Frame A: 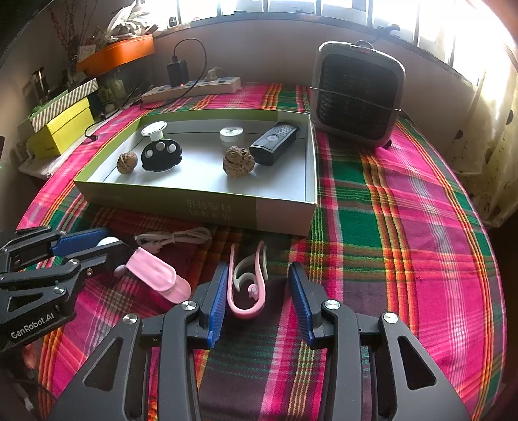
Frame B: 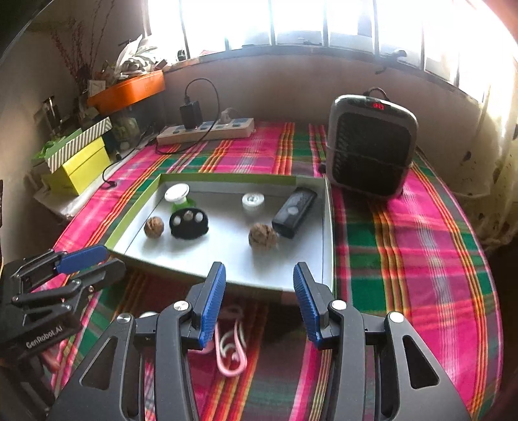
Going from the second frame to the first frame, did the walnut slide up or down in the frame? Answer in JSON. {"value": "up"}
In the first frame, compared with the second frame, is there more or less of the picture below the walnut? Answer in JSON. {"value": "more"}
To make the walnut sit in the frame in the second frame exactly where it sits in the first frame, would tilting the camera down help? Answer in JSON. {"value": "yes"}
